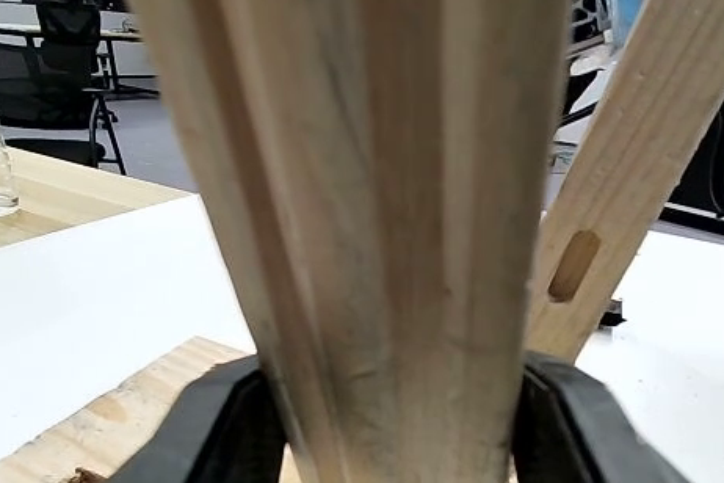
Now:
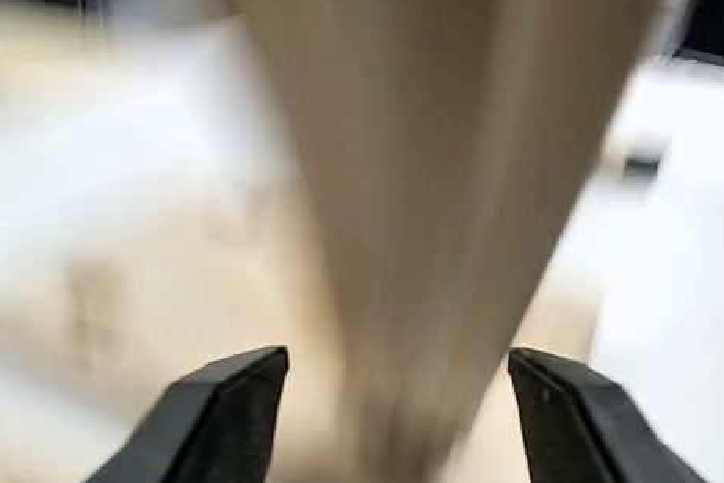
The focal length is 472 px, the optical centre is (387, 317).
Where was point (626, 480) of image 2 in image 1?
on the gripper
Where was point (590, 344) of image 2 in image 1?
out of view
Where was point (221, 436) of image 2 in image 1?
on the gripper
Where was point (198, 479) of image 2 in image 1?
on the gripper
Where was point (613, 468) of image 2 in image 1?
on the gripper
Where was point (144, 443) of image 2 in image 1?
on the gripper
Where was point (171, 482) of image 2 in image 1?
on the gripper
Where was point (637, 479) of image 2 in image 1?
on the gripper
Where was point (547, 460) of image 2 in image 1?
on the gripper
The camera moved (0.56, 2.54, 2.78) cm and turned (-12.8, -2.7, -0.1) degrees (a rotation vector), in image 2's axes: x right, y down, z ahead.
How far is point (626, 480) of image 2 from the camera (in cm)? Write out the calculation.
Match in image 1: it moves with the camera, so can't triangulate
Estimated depth ≈ 5.8 cm
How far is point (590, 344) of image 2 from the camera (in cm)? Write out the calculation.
Match in image 1: out of view, so can't triangulate
Estimated depth ≈ 21.8 cm
